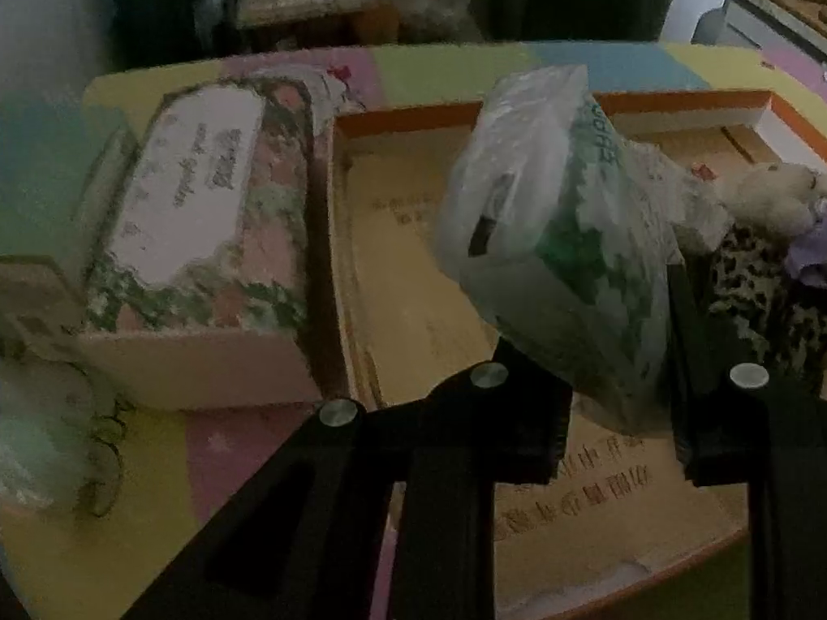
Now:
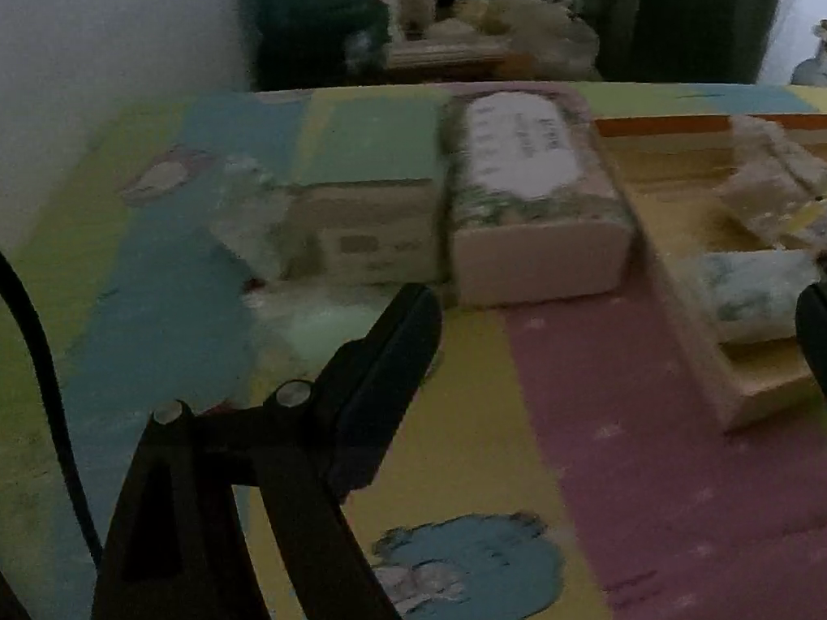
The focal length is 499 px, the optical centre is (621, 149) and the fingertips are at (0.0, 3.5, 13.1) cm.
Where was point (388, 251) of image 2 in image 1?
[59, 334]
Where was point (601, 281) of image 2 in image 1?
[292, 389]
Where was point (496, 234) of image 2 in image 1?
[106, 342]
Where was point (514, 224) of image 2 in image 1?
[126, 330]
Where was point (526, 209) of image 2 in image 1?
[143, 306]
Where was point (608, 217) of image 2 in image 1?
[250, 320]
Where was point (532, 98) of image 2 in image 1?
[241, 95]
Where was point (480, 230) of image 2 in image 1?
[92, 336]
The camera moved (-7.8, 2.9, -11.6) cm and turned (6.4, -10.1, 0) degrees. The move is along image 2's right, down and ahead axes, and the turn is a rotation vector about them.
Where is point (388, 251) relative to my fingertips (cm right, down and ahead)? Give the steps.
In image 1: (59, 334)
Lens distortion: too large to triangulate
Estimated depth ≈ 22.2 cm
Right of the camera ≈ -11.4 cm
Down from the camera ≈ 5.0 cm
Offset = (right, down, depth) - fingertips = (-11.4, 5.0, 22.2) - (0.0, 3.5, 13.1) = (-11.4, 1.5, 9.1) cm
If I closed now, would that point be between the fingertips? no
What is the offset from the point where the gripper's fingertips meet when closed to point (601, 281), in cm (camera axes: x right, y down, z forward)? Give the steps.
In image 1: (292, 389)
Lens distortion: too large to triangulate
Estimated depth ≈ 24.8 cm
Right of the camera = (x - centre x) * depth / focal length = (601 - 621) * 24.8 / 499 = -1.0 cm
Down from the camera = (y - centre y) * depth / focal length = (281 - 149) * 24.8 / 499 = 6.6 cm
Offset = (right, down, depth) - fingertips = (-1.0, 6.6, 24.8) - (0.0, 3.5, 13.1) = (-1.0, 3.1, 11.7) cm
If I closed now, would that point be between the fingertips? no
